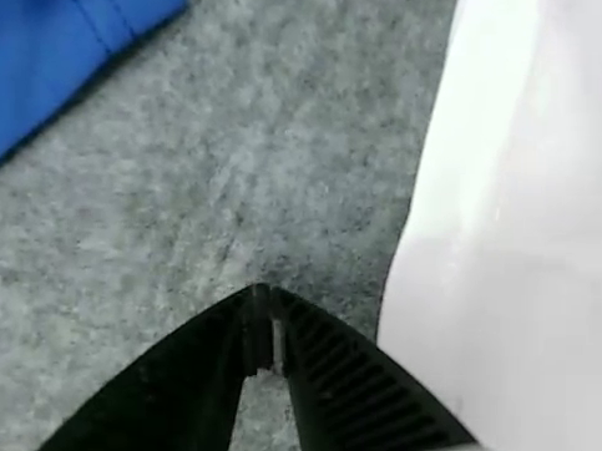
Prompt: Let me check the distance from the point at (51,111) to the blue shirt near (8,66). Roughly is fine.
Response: ~12 millimeters.

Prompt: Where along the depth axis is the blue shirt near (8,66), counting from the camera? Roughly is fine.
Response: ~112 millimeters.

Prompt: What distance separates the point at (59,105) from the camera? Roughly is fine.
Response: ~114 millimeters.

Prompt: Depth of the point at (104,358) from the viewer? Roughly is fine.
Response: ~132 millimeters.

